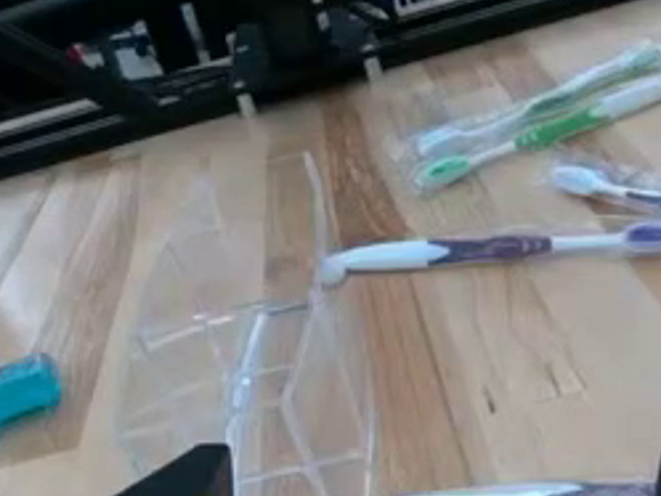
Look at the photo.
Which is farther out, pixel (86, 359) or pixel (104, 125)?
pixel (104, 125)
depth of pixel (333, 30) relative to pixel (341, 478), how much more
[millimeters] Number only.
409
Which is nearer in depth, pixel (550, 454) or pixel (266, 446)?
pixel (550, 454)
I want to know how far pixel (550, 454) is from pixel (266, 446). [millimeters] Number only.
116
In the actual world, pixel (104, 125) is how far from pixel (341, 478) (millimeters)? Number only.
500
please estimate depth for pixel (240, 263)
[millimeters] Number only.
496
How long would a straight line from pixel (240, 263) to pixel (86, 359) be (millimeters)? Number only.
101
